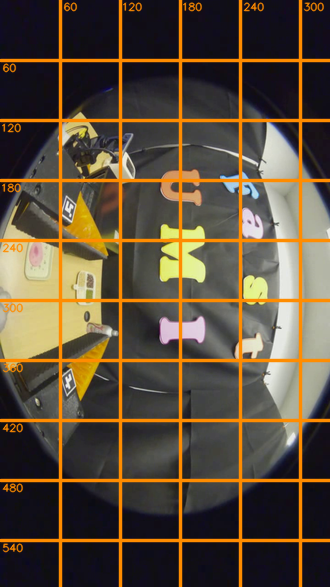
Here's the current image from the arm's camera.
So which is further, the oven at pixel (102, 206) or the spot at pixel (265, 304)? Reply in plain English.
Looking at the oven at pixel (102, 206) and the spot at pixel (265, 304), the one further back is the spot at pixel (265, 304).
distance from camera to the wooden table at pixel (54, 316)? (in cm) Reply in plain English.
In this image, the depth of the wooden table at pixel (54, 316) is roughly 38.1 centimetres.
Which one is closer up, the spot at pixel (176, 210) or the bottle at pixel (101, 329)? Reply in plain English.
Of the bottle at pixel (101, 329) and the spot at pixel (176, 210), the one nearer the lens is the bottle at pixel (101, 329).
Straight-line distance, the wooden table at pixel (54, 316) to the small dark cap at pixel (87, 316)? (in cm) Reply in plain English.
The straight-line distance between the wooden table at pixel (54, 316) and the small dark cap at pixel (87, 316) is 22.6 centimetres.
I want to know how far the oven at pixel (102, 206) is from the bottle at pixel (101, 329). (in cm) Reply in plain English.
The real-world distance between the oven at pixel (102, 206) and the bottle at pixel (101, 329) is approximately 50.1 centimetres.
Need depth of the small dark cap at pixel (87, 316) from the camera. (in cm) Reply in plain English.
Along the camera's viewing axis, the small dark cap at pixel (87, 316) is 60.3 centimetres out.
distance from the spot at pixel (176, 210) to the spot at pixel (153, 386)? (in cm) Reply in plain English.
The Euclidean distance from the spot at pixel (176, 210) to the spot at pixel (153, 386) measures 105.7 centimetres.
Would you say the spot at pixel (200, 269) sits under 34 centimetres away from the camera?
No
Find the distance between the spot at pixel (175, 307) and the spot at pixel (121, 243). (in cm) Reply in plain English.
Taking depth into account, the spot at pixel (175, 307) and the spot at pixel (121, 243) are 49.7 centimetres apart.
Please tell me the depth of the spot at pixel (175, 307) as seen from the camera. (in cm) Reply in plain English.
From the lens, the spot at pixel (175, 307) is about 76.2 centimetres away.
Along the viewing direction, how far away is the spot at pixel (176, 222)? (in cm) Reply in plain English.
Looking through the camera, the spot at pixel (176, 222) is about 76.0 centimetres away.
